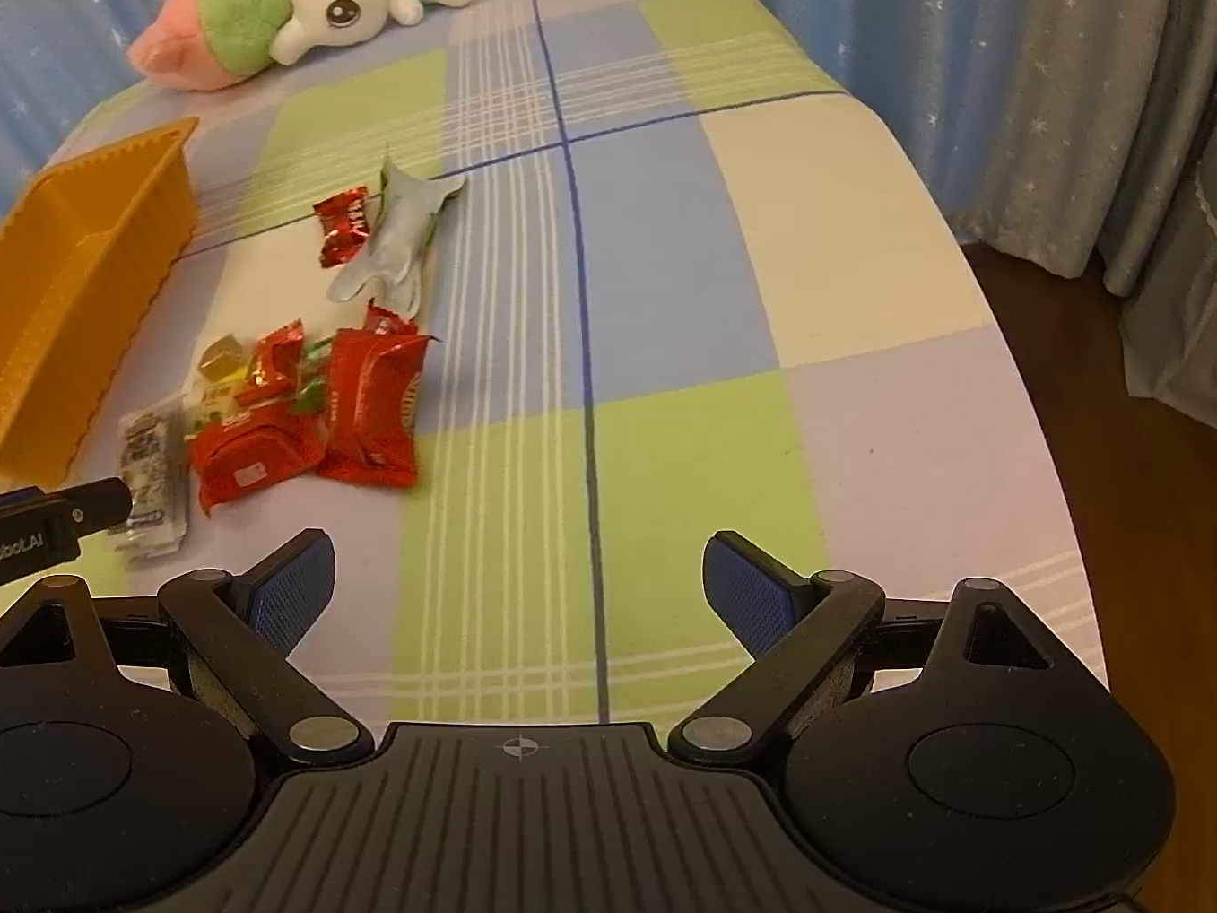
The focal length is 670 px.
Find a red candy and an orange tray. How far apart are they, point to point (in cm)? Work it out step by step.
Red candy: at (374, 379), depth ≈ 24.9 cm
Orange tray: at (15, 421), depth ≈ 27.3 cm
Difference across the image ≈ 20.4 cm
Depth difference = 27.3 - 24.9 = 2.4 cm
Distance = √(difference across the image² + depth difference²) = √(20.4² + 2.4²) = 20.5 cm
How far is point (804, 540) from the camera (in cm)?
20.3
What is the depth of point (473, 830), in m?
0.045
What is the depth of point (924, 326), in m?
0.232
